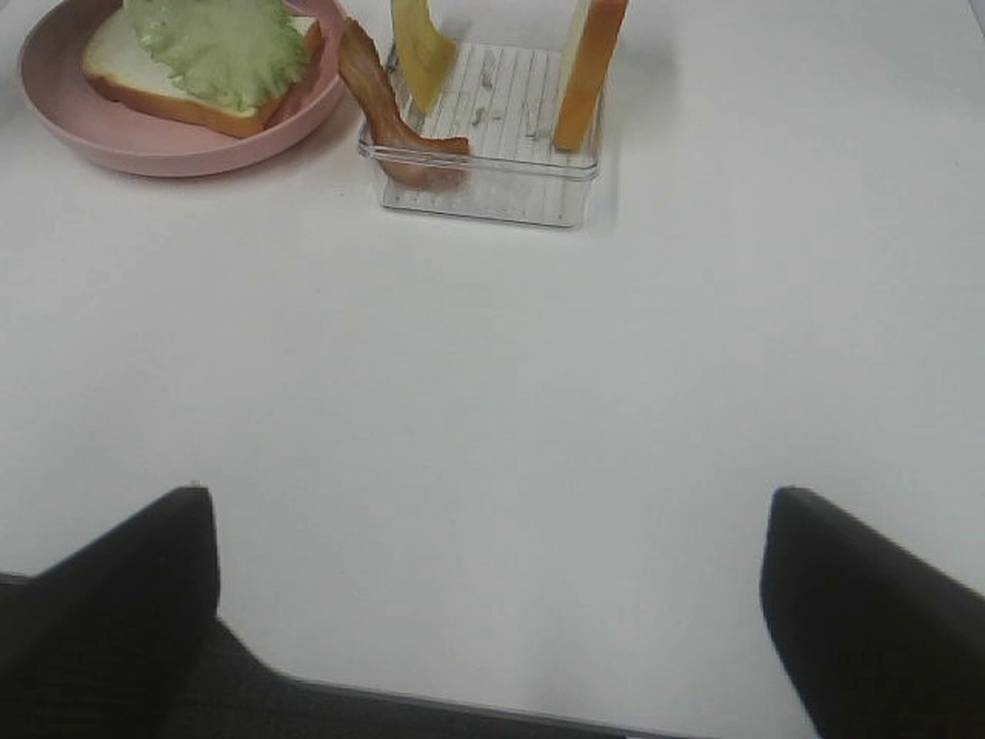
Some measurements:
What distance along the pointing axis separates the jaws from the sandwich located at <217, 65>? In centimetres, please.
40.5 cm.

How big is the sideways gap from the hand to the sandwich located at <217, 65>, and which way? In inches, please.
Should be 6.3 in left.

